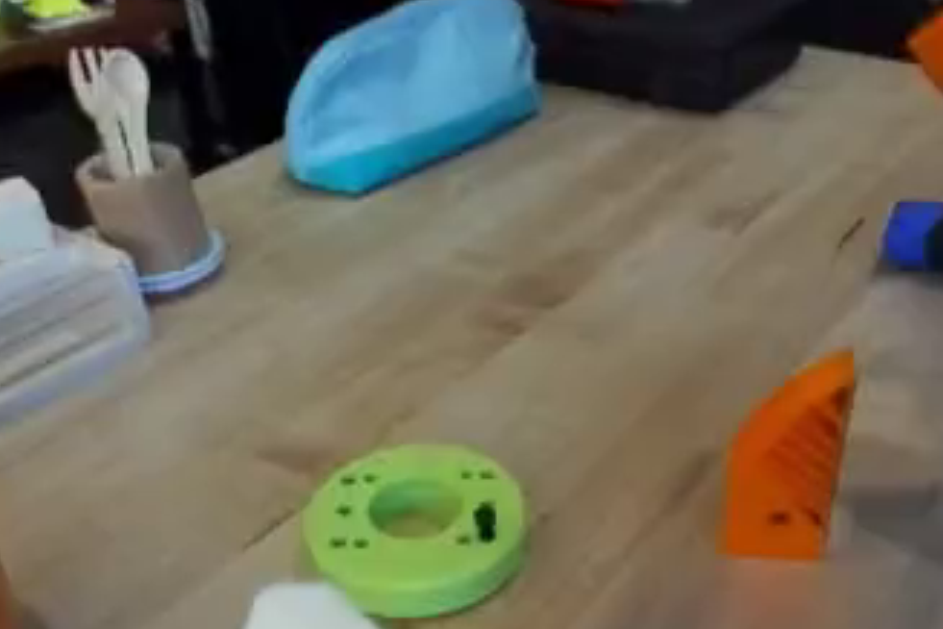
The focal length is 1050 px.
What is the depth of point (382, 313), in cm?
58.3
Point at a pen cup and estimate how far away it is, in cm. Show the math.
Location: (142, 209)
Edges: (97, 227), (192, 193)
Size in the image = sqrt((192 - 97)^2 + (227 - 193)^2) = 101 px
True size ≈ 5.4 cm
Depth = focal length * true size / size in the image = 1050 * 5.4 / 101 = 56.1 cm
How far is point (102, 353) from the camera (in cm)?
53.9
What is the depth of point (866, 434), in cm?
48.5
